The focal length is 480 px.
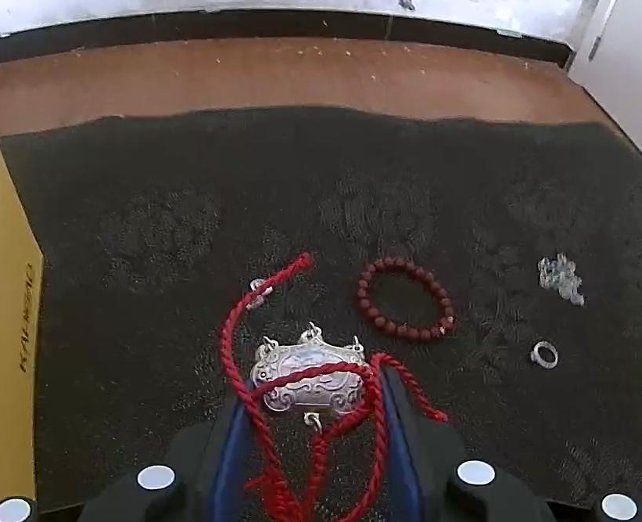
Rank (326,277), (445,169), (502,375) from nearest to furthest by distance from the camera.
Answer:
(502,375) → (326,277) → (445,169)

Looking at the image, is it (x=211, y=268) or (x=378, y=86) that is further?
(x=378, y=86)

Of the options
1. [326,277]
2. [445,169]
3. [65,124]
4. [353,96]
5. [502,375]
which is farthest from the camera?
[353,96]

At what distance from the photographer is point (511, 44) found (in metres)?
1.620

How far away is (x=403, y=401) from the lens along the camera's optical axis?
10.0 centimetres

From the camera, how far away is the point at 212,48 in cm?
138.4

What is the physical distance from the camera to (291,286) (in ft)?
1.016

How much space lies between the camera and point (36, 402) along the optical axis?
23.3 cm

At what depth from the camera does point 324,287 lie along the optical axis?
0.314m

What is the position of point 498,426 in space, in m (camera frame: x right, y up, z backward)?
(0.108, -0.099, -0.264)

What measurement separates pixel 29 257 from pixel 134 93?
108.6 centimetres

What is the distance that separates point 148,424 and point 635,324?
1.197 ft

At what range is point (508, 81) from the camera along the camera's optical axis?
152.3 centimetres

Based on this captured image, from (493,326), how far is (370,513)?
15.3cm

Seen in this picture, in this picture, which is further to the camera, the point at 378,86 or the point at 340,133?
the point at 378,86

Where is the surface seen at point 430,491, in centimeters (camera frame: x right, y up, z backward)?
(1.9, -3.9, -7.3)

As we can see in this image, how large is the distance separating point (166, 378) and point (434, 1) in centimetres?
161.5

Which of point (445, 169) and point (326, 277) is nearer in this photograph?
point (326, 277)

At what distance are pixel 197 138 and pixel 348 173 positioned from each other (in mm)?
133

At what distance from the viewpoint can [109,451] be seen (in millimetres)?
224

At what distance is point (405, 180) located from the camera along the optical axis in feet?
1.290

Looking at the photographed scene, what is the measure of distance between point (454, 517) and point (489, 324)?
26.1cm

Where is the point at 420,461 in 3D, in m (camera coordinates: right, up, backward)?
(0.018, -0.036, -0.081)
